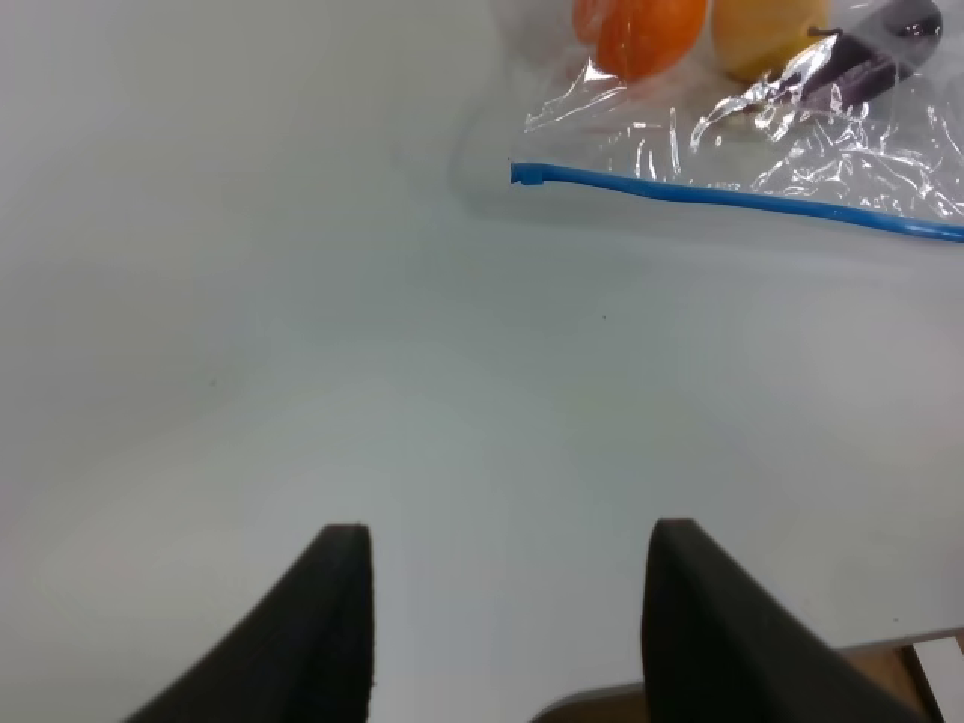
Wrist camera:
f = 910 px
- How much does the wrist need to advance for the fingertips to be even with the strip at <723, 198>?
- Approximately 40.7 cm.
- how much left or right till im lined up with the strip at <723, 198>
- Looks like 13.0 cm right.
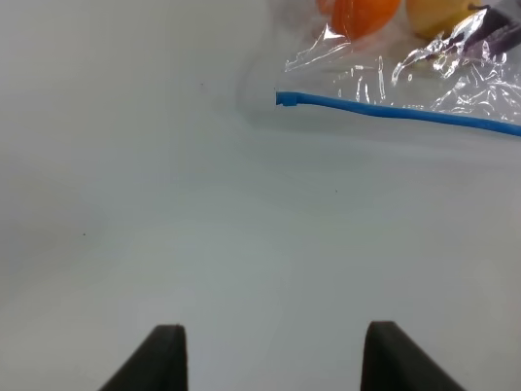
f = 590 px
- How much does the wrist need to advance for the fingertips to be even with the zipper strip at <413, 116>?
- Approximately 40.4 cm.
- how much left or right till im lined up with the zipper strip at <413, 116>
- Looks like 12.9 cm right.
